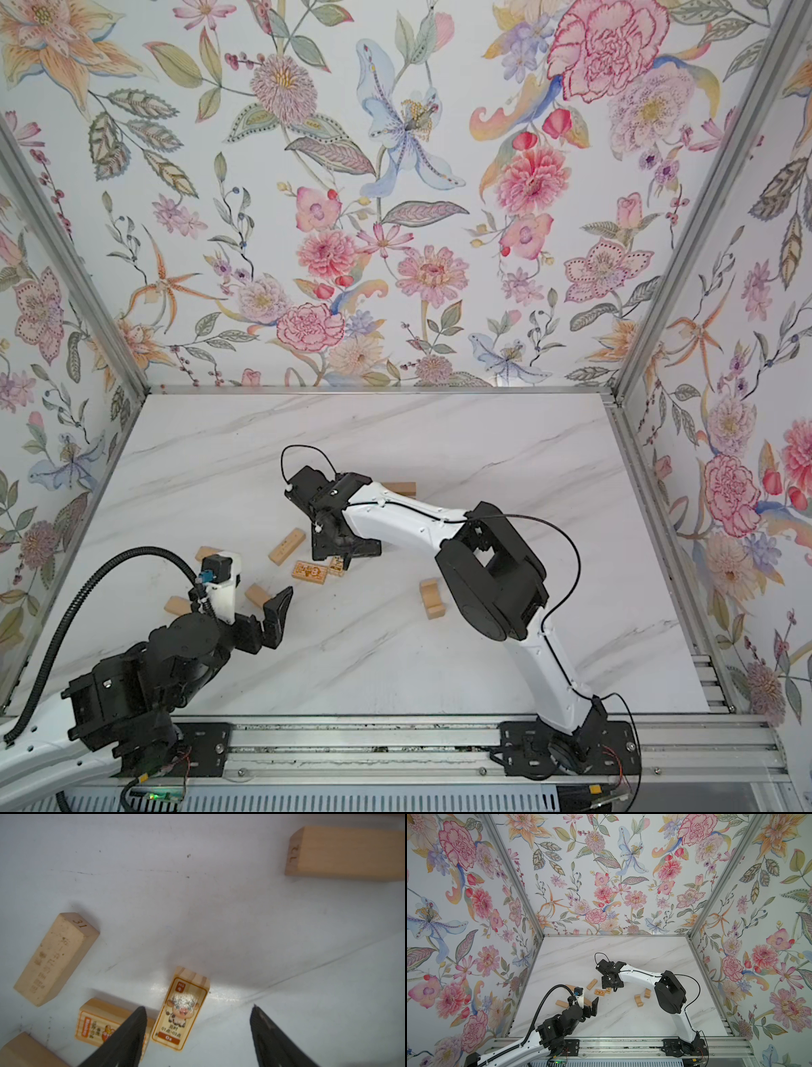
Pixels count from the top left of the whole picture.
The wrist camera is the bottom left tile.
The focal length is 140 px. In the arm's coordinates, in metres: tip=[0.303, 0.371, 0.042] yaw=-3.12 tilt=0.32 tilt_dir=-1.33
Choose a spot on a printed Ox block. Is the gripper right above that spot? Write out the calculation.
Printed Ox block: pixel (181, 1009)
Spot straight below the gripper: (197, 1000)
Gap right in the picture ~ -0.012 m
Gap up in the picture ~ -0.008 m
Picture right, in the arm's axes = (cos(yaw), sin(yaw)) = (cos(-3.12), sin(-3.12)) = (-1.000, -0.022)
Picture up, in the arm's axes = (-sin(yaw), cos(yaw)) = (0.022, -1.000)
Move = gap right * picture right + gap up * picture up = -0.012 * (-1.000, -0.022) + (-0.008) * (0.022, -1.000) = (0.012, 0.008) m
Target = tip + move = (0.303, 0.371) + (0.012, 0.008) = (0.315, 0.379) m
Length of the move = sqrt(0.012**2 + 0.008**2) = 0.014 m
Lined up (within 0.02 m)? 0.014 < 0.02, so yes
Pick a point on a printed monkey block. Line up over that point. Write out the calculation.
Printed monkey block: pixel (96, 1024)
Spot straight below the gripper: (197, 1000)
Gap right in the picture ~ -0.082 m
Gap up in the picture ~ -0.022 m
Picture right, in the arm's axes = (cos(yaw), sin(yaw)) = (cos(-3.12), sin(-3.12)) = (-1.000, -0.022)
Picture up, in the arm's axes = (-sin(yaw), cos(yaw)) = (0.022, -1.000)
Move = gap right * picture right + gap up * picture up = -0.082 * (-1.000, -0.022) + (-0.022) * (0.022, -1.000) = (0.082, 0.024) m
Target = tip + move = (0.303, 0.371) + (0.082, 0.024) = (0.385, 0.395) m
Length of the move = sqrt(0.082**2 + 0.024**2) = 0.085 m
Already lined up (within 0.02 m)? 0.085 >= 0.02, so no
